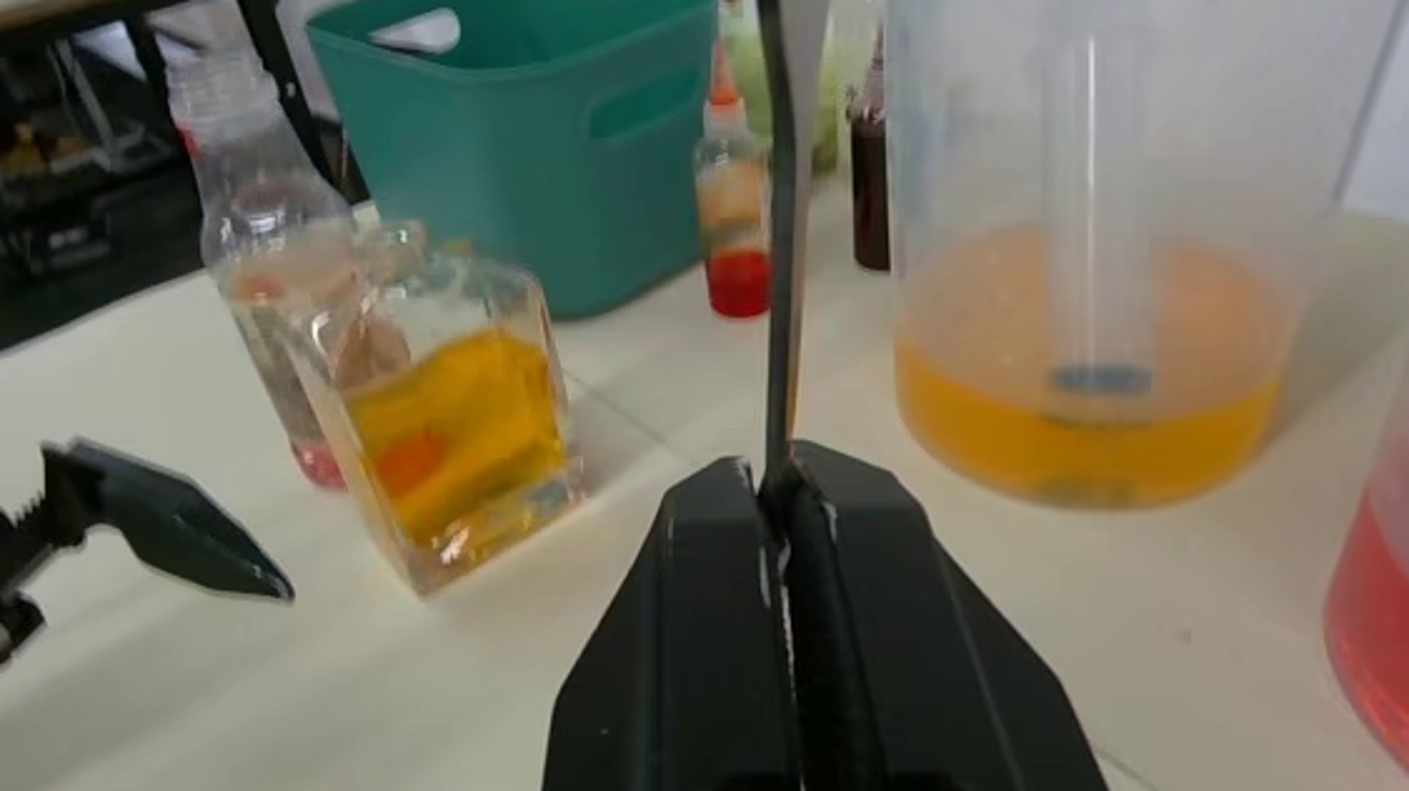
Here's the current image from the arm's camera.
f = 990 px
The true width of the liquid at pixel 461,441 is 80 mm.
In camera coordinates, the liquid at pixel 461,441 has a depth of 389 mm.
